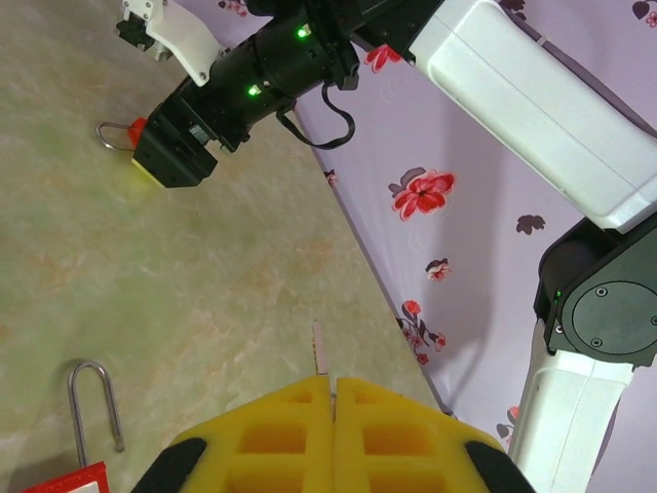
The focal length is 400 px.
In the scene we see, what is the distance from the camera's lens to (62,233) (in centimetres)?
27.4

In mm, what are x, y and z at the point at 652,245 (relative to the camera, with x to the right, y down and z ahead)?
(192, 0, 237)

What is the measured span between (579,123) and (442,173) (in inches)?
18.13

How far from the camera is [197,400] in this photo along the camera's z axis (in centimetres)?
30.1

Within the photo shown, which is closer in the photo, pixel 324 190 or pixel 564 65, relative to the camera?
pixel 564 65

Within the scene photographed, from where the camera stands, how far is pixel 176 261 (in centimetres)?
34.8

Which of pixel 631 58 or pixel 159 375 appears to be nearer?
pixel 159 375

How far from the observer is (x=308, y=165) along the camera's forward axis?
705 mm

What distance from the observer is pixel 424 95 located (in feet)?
2.319

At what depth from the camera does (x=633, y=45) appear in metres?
0.578

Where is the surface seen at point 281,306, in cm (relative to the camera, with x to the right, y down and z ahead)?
(-5.1, 6.6, 44.5)

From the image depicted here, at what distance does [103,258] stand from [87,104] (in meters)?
0.152

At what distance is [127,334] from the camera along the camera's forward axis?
0.280 m

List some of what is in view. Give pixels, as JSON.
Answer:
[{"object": "key", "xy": [319, 351]}]

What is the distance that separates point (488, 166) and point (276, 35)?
19.41 inches

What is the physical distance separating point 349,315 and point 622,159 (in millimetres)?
385

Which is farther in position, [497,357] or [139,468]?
[497,357]

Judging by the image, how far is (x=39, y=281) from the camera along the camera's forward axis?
248mm
